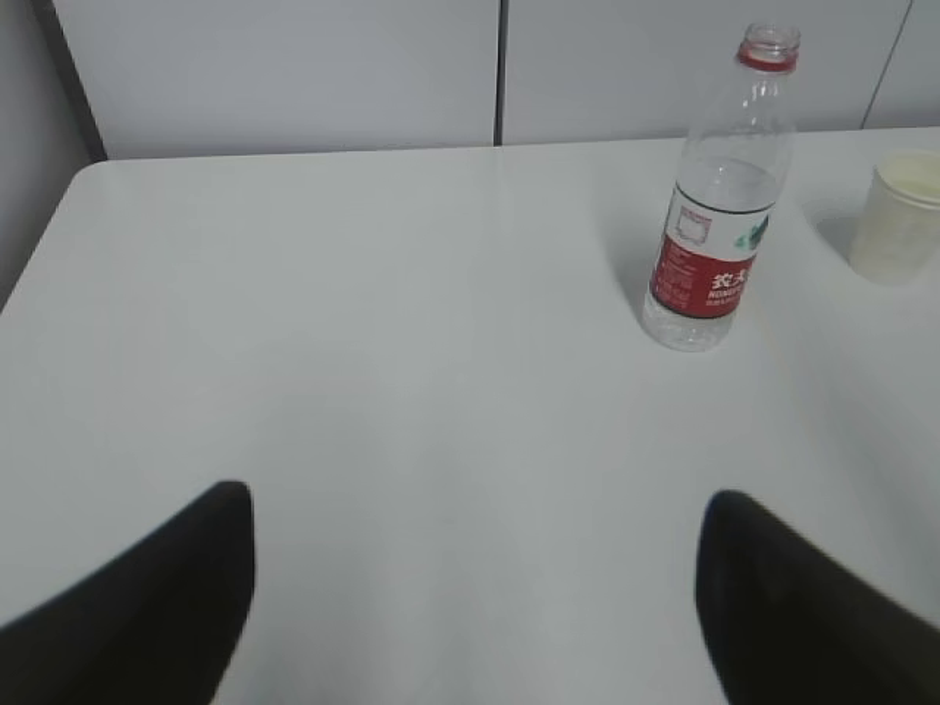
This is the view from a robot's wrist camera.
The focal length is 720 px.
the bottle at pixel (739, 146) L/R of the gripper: right
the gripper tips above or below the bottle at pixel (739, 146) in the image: below
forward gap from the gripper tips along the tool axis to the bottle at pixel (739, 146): 0.328 m
